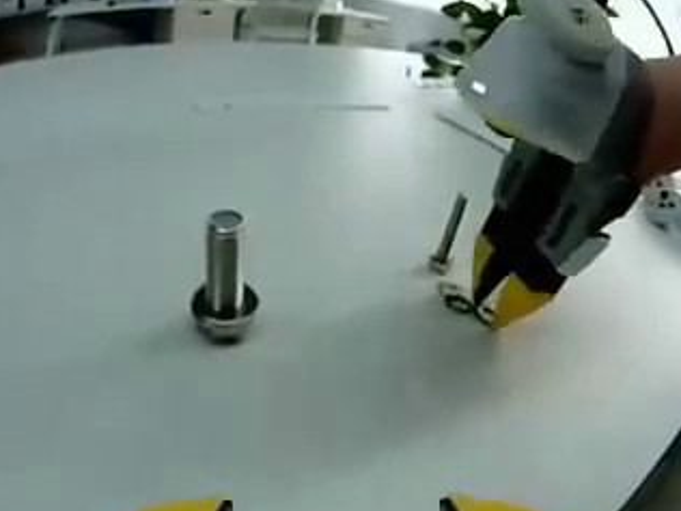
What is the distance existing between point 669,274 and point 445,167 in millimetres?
297

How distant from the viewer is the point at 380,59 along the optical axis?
1.135 m

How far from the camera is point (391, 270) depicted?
0.322 meters

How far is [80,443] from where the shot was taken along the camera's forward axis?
0.555ft

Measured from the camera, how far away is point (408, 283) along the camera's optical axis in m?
0.312

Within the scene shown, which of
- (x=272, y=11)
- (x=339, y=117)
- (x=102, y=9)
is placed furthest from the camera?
(x=272, y=11)

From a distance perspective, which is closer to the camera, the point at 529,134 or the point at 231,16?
the point at 529,134

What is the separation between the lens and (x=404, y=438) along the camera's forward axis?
206 mm

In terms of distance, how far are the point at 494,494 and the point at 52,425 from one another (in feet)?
0.697

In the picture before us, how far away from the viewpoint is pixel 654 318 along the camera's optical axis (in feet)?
1.124

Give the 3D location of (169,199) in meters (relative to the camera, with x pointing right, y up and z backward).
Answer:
(-0.139, 0.048, -0.353)

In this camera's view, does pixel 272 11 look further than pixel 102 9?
Yes

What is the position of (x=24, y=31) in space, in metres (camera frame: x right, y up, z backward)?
(-3.357, 2.542, -3.638)

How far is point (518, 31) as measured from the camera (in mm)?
174

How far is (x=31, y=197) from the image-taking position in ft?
1.078

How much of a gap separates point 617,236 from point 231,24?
2953mm

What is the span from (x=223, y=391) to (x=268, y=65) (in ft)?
2.559

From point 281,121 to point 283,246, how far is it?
0.927ft

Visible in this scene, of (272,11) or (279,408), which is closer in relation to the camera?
(279,408)

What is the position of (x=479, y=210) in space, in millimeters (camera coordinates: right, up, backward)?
(137, 46, -437)

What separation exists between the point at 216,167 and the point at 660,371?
0.423m

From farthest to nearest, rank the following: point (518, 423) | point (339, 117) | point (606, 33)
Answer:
point (339, 117), point (518, 423), point (606, 33)

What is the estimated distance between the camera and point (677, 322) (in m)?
0.347
